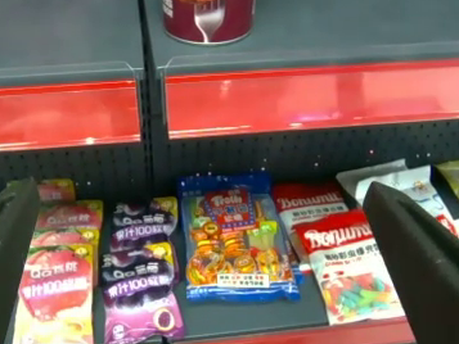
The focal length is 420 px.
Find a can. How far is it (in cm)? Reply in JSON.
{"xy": [206, 0], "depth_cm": 26.1}
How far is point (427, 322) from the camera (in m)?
0.097
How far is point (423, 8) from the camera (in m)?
0.308
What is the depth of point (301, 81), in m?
0.259
